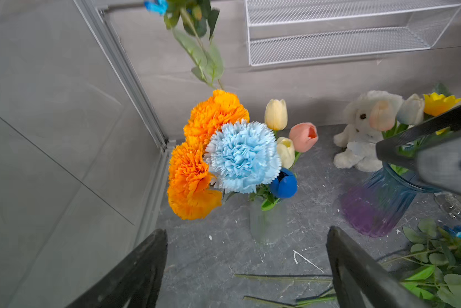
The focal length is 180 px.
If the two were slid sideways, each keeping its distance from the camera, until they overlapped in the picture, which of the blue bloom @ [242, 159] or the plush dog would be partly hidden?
the plush dog
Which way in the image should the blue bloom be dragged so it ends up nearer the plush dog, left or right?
right
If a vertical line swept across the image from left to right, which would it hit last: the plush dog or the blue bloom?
the plush dog
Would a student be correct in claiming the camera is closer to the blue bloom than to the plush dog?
yes
